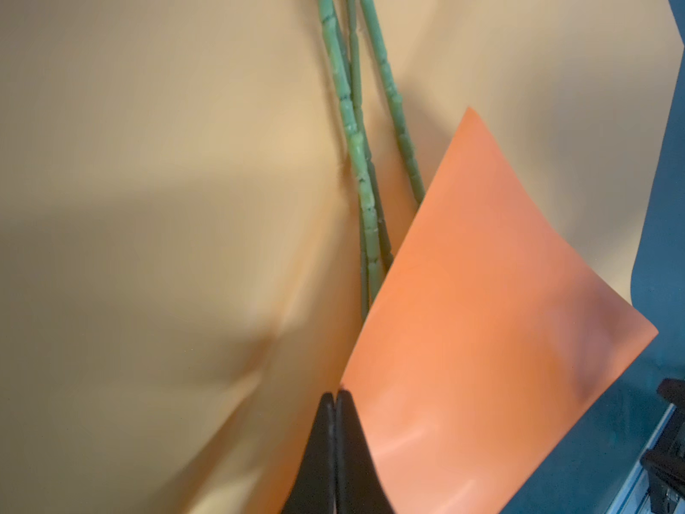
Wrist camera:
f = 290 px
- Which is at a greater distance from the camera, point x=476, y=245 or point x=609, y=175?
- Point x=609, y=175
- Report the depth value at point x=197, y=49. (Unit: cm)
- Around 7.9 cm
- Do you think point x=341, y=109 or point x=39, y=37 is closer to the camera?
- Point x=39, y=37
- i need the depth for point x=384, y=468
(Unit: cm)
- Around 12.2 cm
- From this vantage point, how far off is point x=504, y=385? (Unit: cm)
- Around 13.3 cm
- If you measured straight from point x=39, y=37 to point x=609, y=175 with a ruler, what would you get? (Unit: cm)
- Around 29.2 cm
